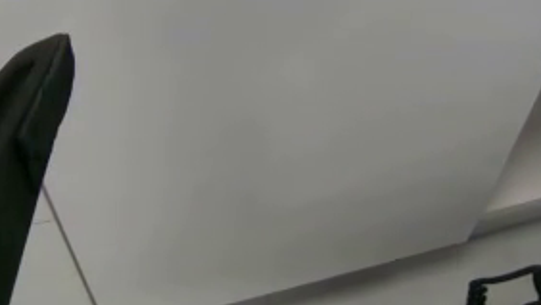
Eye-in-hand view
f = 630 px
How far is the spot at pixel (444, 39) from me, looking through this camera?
around 40.2 centimetres

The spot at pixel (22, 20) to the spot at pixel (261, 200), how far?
around 24.0 centimetres

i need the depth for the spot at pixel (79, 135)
around 36.5 centimetres

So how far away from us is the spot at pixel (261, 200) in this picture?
around 48.0 centimetres

